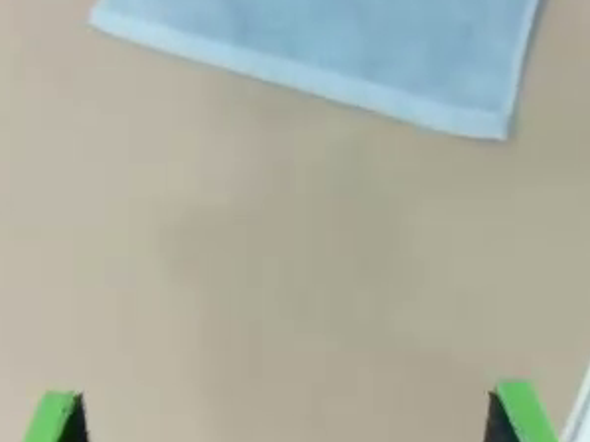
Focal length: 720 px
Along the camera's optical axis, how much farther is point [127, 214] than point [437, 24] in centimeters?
7.2
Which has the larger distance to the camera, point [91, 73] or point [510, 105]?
point [91, 73]
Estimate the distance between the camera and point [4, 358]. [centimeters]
57.6
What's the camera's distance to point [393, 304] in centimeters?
47.1
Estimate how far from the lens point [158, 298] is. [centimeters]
52.9
